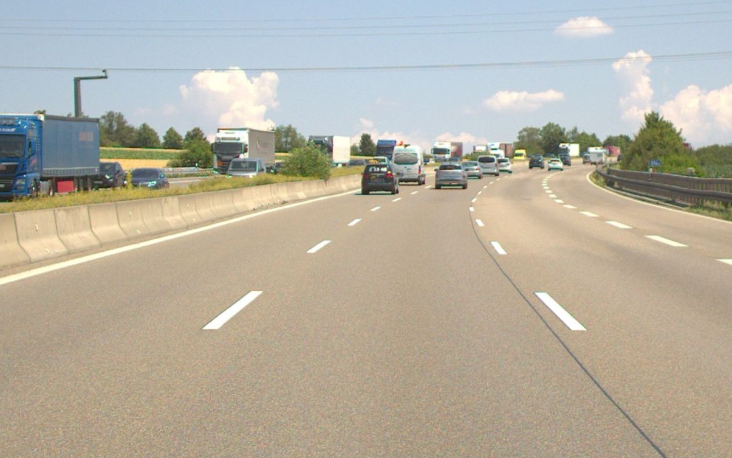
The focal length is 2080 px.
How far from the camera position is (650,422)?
42.3 feet

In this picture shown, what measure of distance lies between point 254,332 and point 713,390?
241 inches

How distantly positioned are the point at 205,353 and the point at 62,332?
2646mm

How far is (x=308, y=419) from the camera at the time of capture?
13094mm

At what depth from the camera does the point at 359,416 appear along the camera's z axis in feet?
43.1

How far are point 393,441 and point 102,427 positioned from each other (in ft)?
6.00

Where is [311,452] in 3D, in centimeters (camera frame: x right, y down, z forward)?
(-30, 122, 1152)

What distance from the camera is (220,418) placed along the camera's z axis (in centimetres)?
1301

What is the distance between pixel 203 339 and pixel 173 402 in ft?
16.7

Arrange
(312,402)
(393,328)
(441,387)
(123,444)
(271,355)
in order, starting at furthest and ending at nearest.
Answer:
(393,328), (271,355), (441,387), (312,402), (123,444)

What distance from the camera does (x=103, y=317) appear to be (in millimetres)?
21333

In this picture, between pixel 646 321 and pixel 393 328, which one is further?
pixel 646 321

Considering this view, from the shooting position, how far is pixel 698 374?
626 inches

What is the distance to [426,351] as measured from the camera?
1770 centimetres

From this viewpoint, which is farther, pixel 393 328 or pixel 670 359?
pixel 393 328

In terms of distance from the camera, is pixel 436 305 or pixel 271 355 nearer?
pixel 271 355

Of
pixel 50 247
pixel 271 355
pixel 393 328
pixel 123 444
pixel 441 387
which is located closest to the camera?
pixel 123 444

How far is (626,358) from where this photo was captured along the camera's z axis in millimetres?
17263

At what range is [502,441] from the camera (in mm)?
11971

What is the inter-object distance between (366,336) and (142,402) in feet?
18.5

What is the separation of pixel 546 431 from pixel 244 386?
10.2 feet

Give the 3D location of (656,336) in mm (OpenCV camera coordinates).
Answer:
(2726, 1001, 19490)

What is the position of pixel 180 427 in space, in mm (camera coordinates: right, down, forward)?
(-1105, 1178, 12494)
